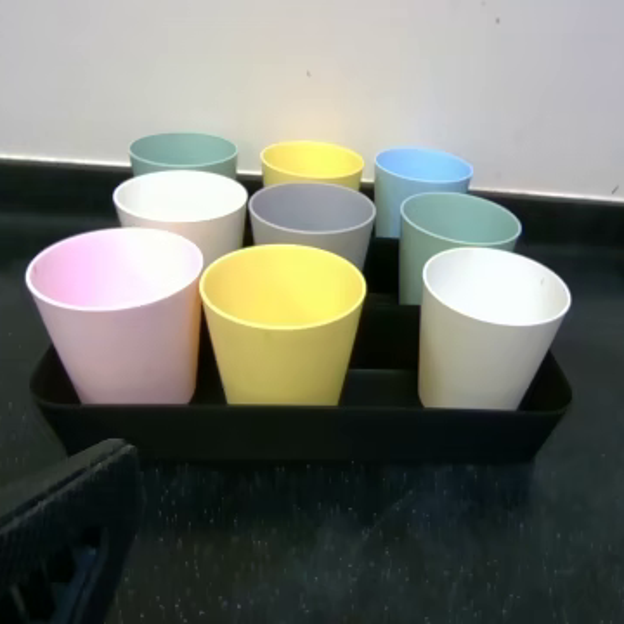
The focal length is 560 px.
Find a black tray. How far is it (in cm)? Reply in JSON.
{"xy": [380, 427], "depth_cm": 28.2}
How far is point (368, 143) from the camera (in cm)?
50.2
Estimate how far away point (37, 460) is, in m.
0.276
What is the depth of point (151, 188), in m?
0.366
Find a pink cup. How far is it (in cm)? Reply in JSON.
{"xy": [110, 278], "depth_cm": 30.1}
